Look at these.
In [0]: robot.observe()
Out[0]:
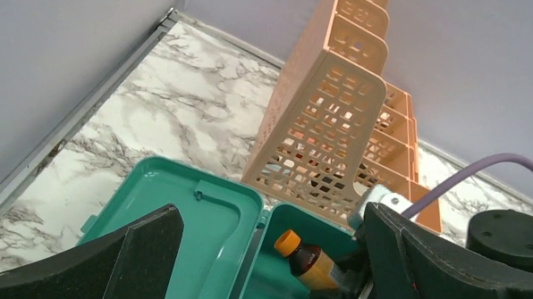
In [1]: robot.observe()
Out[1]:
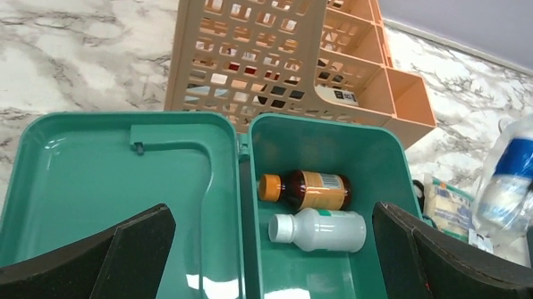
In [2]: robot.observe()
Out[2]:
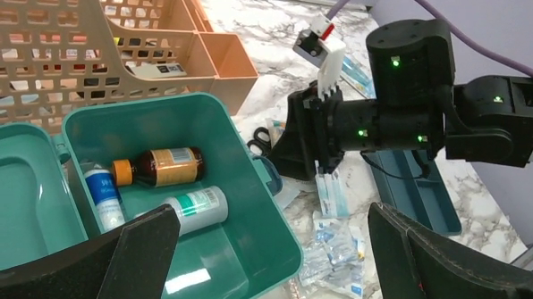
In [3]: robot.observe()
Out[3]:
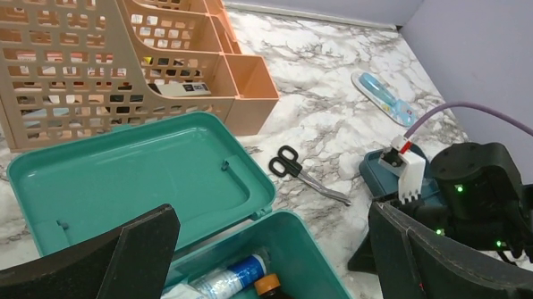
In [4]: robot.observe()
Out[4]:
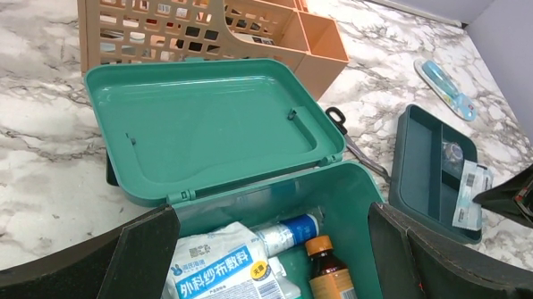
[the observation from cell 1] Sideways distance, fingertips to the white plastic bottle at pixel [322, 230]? 41 millimetres to the right
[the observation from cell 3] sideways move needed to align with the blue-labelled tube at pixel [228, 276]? 61 millimetres to the left
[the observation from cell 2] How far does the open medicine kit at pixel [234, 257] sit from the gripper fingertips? ~302 millimetres
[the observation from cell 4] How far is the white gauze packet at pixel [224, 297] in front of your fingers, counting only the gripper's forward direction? ~17 millimetres
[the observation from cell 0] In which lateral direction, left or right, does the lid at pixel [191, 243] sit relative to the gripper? left
